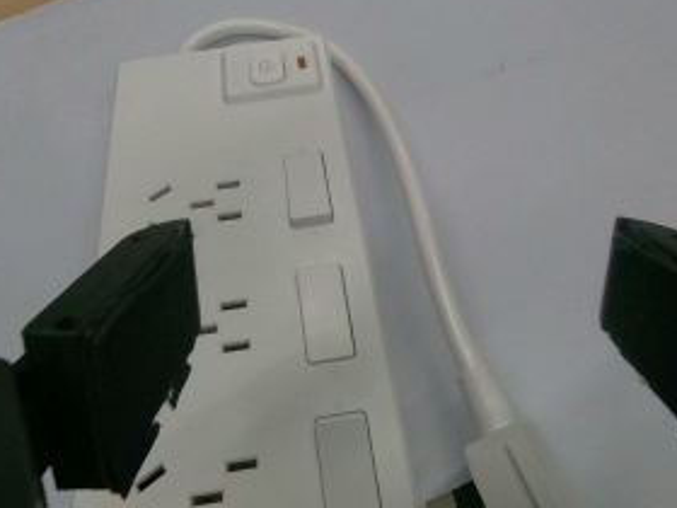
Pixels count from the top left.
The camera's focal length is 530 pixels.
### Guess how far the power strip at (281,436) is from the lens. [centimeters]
13.7 centimeters

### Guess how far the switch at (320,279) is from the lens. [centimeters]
16.0 centimeters

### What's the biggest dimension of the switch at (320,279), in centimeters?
2.8 centimeters

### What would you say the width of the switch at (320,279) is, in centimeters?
1.3 centimeters

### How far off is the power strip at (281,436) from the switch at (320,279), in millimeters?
46 millimeters

